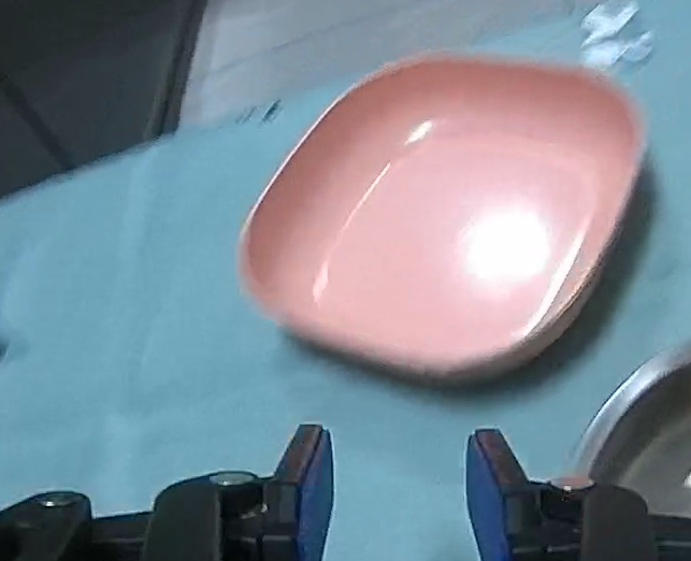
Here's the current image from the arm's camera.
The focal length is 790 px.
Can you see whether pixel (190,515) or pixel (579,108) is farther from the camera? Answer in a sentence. Pixel (579,108) is deeper.
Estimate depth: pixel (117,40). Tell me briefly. 122.9 cm.
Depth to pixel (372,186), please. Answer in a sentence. It's roughly 33.8 cm from the lens.
